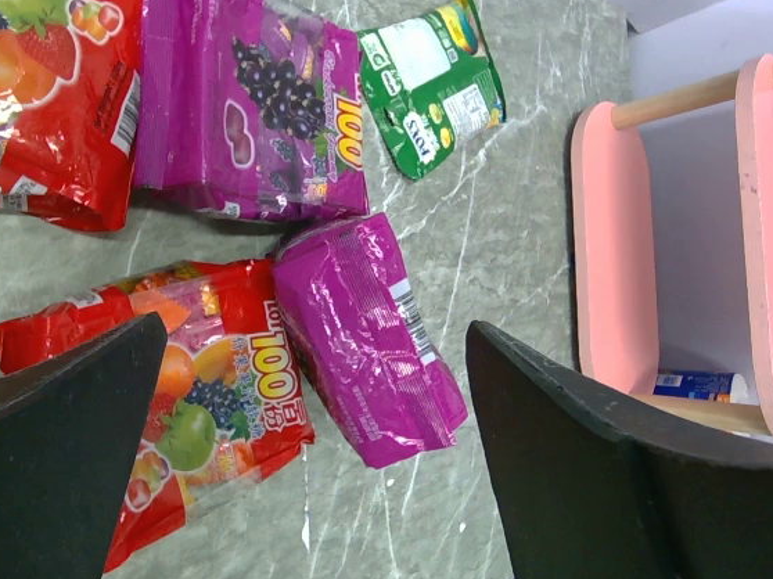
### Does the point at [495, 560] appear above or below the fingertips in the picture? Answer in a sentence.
In the picture, the point at [495, 560] is below the fingertips.

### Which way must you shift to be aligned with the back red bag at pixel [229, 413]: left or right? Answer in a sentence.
For the back red bag at pixel [229, 413], it's left.

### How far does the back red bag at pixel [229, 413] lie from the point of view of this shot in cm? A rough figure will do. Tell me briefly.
Depth: 32 cm.

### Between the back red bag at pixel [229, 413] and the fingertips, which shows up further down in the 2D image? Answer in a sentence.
In the 2D image, the back red bag at pixel [229, 413] appears further down.

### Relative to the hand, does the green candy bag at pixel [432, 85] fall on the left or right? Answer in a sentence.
The answer is right.

